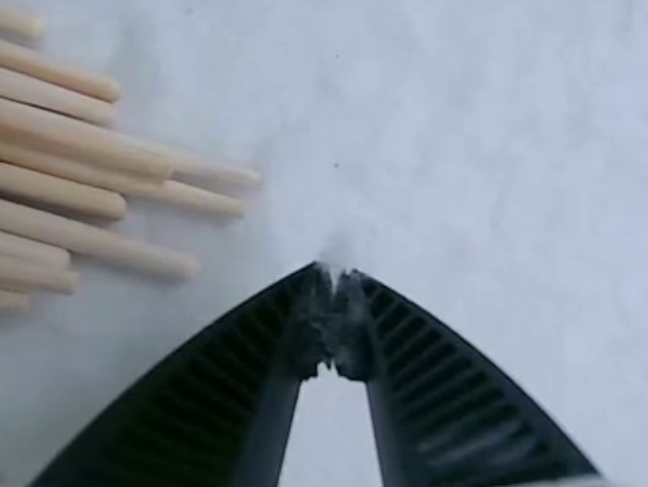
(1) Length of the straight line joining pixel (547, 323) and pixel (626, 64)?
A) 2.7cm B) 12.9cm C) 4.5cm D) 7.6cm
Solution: D)
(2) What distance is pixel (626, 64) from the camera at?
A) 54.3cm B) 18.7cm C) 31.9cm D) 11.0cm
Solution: B)
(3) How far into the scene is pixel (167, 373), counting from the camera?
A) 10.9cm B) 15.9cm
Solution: A)
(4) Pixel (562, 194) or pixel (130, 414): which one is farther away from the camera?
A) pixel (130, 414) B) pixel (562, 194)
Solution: B)
